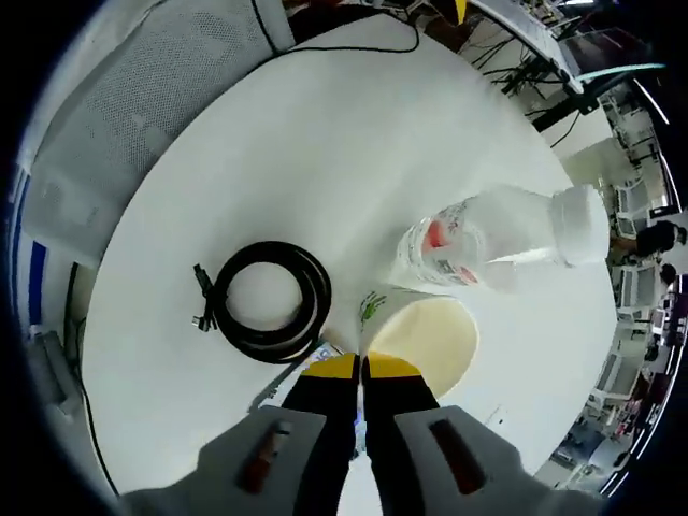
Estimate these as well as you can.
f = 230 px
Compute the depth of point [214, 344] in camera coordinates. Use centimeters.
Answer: Its depth is about 17.8 cm.
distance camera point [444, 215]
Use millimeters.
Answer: Roughly 142 mm from the viewpoint.
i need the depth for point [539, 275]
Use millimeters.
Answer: Close to 258 mm.
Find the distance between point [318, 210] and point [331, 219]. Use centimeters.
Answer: Roughly 1.5 cm in a straight line.
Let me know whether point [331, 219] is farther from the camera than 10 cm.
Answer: Yes.
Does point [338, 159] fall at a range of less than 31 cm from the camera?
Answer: Yes.
